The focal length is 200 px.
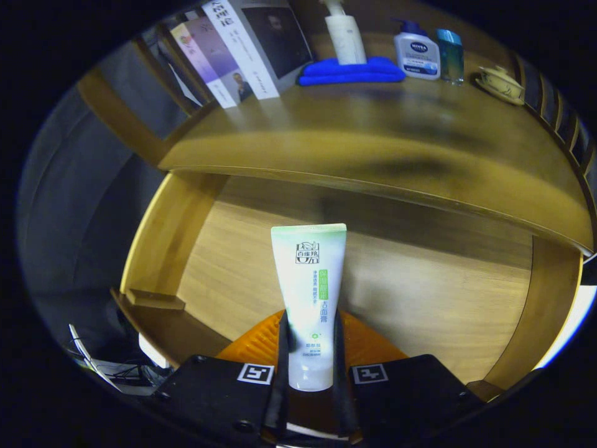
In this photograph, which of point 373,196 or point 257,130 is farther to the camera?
point 373,196

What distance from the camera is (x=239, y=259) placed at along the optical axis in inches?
10.04

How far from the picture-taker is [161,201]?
0.728 feet

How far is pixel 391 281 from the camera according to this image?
0.187 m

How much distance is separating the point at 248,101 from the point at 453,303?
38.1 centimetres

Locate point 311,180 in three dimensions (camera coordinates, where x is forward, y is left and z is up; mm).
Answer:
(132, -8, 33)

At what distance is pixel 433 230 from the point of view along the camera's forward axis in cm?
19.3

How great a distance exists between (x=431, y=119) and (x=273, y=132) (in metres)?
0.141

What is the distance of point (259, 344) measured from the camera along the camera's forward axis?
85 mm

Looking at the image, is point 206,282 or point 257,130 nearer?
point 257,130

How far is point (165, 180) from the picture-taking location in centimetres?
22.2

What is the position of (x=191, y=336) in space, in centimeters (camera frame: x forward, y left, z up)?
(17.7, 12.8, -14.5)

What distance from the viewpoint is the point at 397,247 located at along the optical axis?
0.656 ft

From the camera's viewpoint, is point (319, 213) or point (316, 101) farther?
point (319, 213)

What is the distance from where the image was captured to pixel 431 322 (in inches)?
5.92

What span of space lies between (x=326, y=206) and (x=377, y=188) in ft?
0.454

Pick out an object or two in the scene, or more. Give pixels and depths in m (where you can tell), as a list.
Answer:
- blue pump (416, 53)
- folded blue cloth (351, 71)
- open drawer (410, 292): 0.174 m
- saucer (506, 98)
- white pump bottle (346, 34)
- slim teal bottle (451, 55)

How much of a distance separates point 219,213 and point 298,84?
0.805 ft
